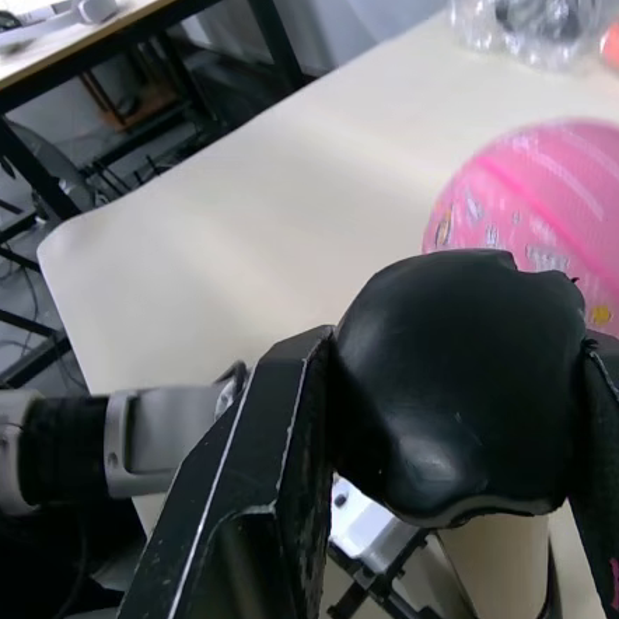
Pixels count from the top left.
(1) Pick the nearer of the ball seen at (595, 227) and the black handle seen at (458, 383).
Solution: The closer one is the black handle.
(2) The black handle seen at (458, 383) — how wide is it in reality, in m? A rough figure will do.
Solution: 0.04 metres, roughly.
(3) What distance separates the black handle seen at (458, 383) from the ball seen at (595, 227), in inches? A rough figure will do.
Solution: Around 9 inches.
